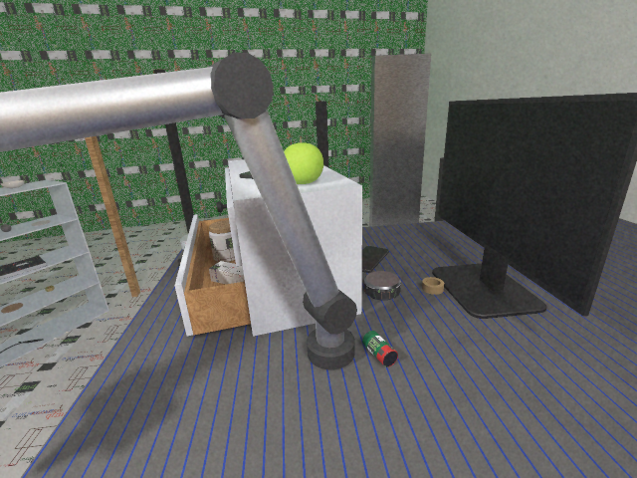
Between the phone at 372,257 and the can at 382,285, the one closer to the camera is the can.
Checking point 419,360 against the jar at 221,241, the one with less depth is point 419,360.
Seen from the camera, point 273,313 lies at a depth of 25.3 in.
The camera sees point 299,322 at a depth of 26.2 in.
The additional distance from the camera to point 368,253, beyond point 562,229, is 17.4 in.
The estimated depth of point 576,420 from the camera is 17.7 in.
The segment joining the jar at 221,241 and the phone at 372,257 has a length of 16.8 in.
Point 536,198 lies at a distance from the can at 382,285 of about 13.4 in.
